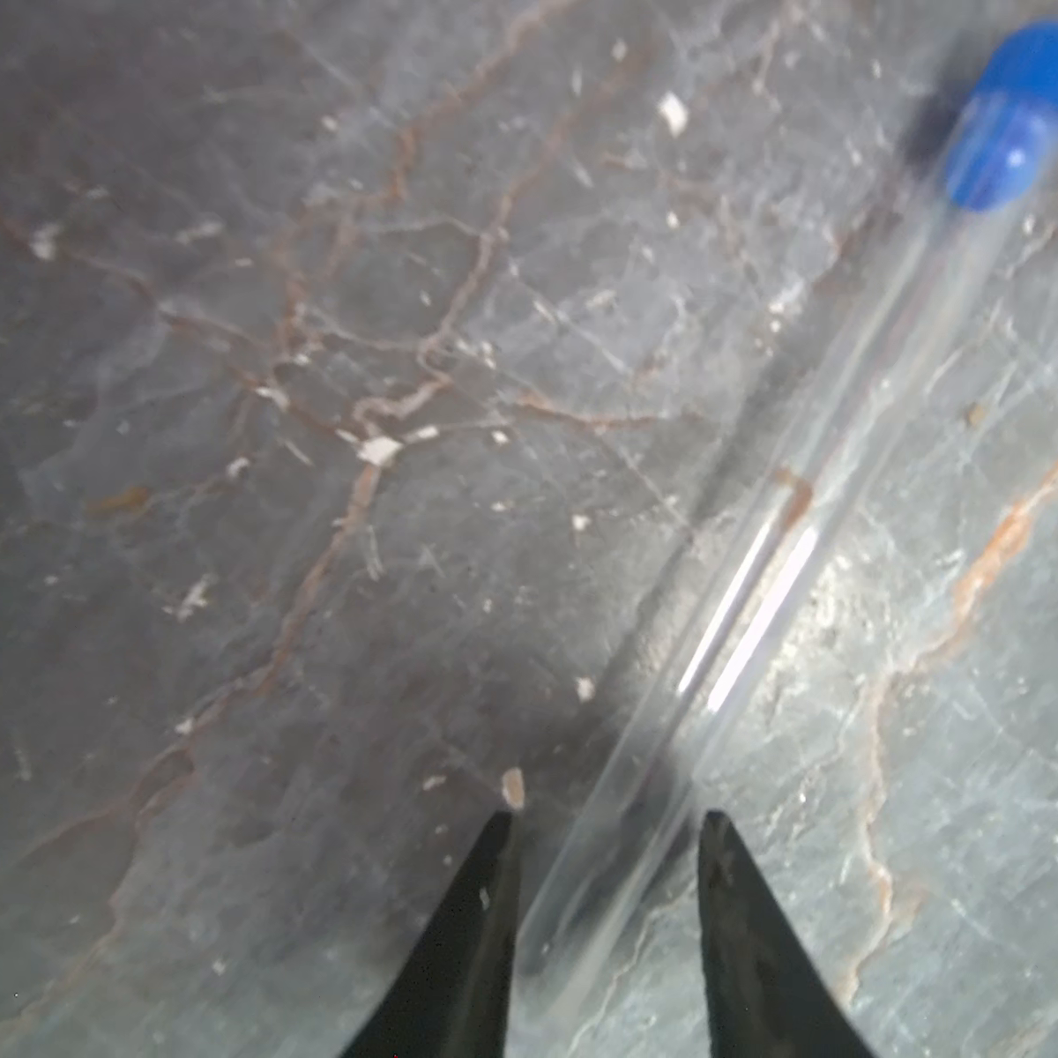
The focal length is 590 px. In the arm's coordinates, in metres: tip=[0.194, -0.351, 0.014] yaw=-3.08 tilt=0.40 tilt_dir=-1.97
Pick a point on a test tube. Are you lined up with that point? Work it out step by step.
Test tube: pixel (802, 511)
Spot straight below the gripper: (597, 832)
Error right in the picture: about 0.034 m
Error up in the picture: about 0.050 m
Picture right, in the arm's axes = (cos(yaw), sin(yaw)) = (cos(-3.08), sin(-3.08)) = (-0.998, -0.062)
Picture up, in the arm's axes = (-sin(yaw), cos(yaw)) = (0.062, -0.998)
Move = error right * picture right + error up * picture up = 0.034 * (-0.998, -0.062) + 0.050 * (0.062, -0.998) = (-0.031, -0.052) m
Goal = tip + move = (0.194, -0.351) + (-0.031, -0.052) = (0.163, -0.403) m
Distance to move = sqrt((-0.031)^2 + (-0.052)^2) = 0.061 m
Lined up (within 0.02 m)? 0.061 >= 0.02, so no
